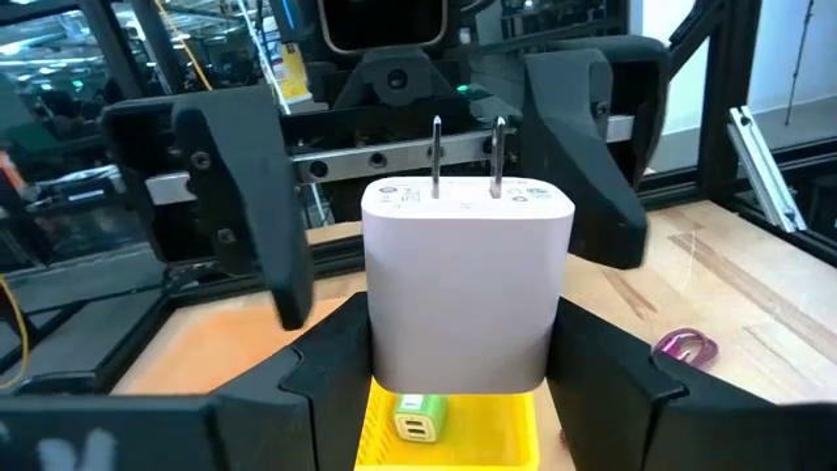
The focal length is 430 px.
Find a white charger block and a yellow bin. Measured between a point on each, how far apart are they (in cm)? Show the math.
White charger block: at (466, 249), depth ~ 7.5 cm
Yellow bin: at (487, 442), depth ~ 29.0 cm
Difference in the image plane ~ 14.3 cm
Depth difference = 29.0 - 7.5 = 21.5 cm
Distance = sqrt(difference in the image plane**2 + depth difference**2) = sqrt(14.3**2 + 21.5**2) = 25.8 cm
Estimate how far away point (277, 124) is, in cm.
11.1
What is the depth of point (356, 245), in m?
0.588
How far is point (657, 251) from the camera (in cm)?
45.4
